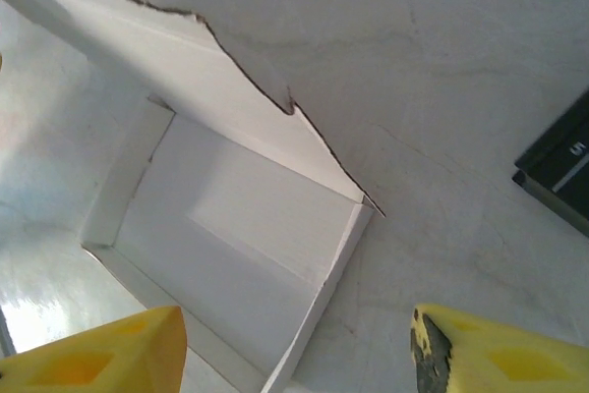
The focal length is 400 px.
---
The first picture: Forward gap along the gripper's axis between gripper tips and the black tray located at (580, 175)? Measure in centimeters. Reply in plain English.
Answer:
Approx. 8.3 cm.
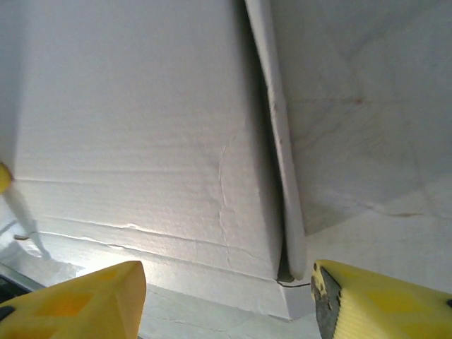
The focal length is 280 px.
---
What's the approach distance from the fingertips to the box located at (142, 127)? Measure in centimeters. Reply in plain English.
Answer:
About 6.4 cm, forward only.
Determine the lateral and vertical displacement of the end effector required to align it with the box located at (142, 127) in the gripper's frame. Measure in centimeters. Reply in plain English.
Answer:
4.1 cm to the left and 3.1 cm up, then it's aligned.
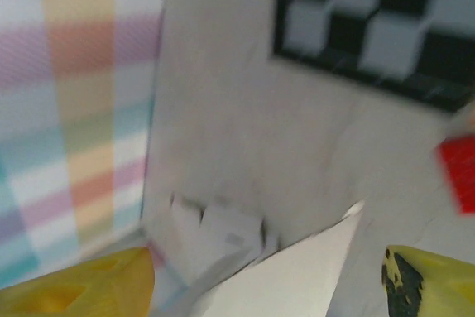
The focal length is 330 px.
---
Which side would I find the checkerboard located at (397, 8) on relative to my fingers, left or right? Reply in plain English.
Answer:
Right, that's it.
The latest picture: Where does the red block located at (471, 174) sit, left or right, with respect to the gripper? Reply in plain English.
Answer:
Right for the red block located at (471, 174).
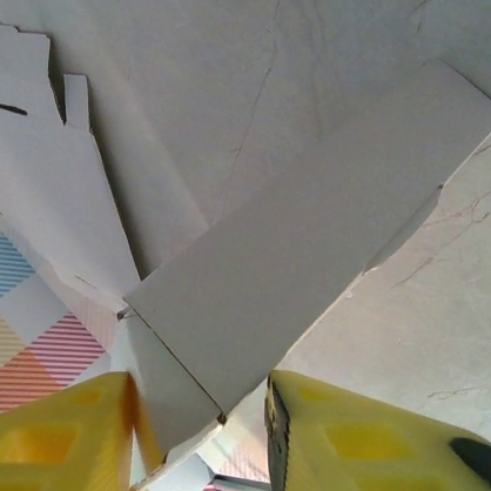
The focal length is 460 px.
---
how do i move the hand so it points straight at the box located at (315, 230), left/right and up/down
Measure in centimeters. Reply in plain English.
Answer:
2.6 cm to the right and 2.4 cm up in the end effector's frame.
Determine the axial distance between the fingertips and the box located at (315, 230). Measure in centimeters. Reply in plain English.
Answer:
2.5 cm.
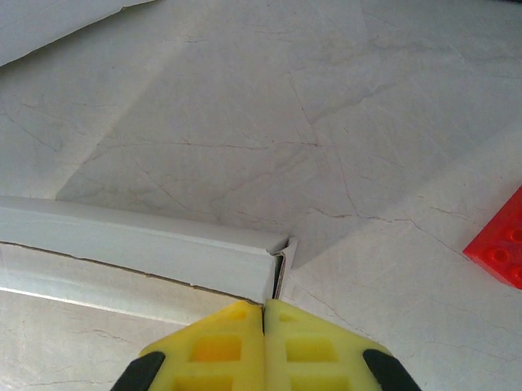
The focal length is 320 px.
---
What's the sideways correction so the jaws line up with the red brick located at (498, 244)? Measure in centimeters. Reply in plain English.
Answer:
14.5 cm to the right, more or less.
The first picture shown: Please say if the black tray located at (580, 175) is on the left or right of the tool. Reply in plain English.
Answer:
Looks like right.
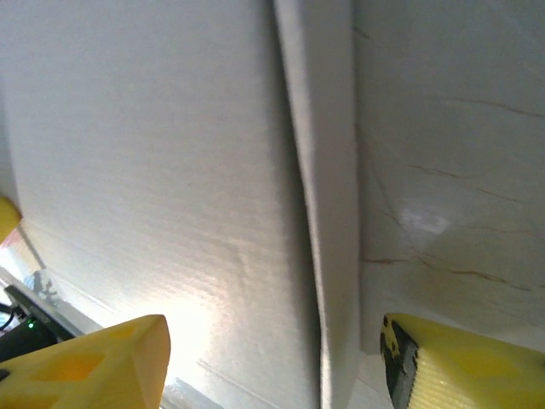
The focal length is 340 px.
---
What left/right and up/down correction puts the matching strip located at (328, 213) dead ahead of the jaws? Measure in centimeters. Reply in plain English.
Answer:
Translate 1.5 cm to the right and 3.0 cm up.
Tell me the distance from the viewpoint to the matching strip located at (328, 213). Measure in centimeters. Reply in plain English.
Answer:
Depth: 9.2 cm.
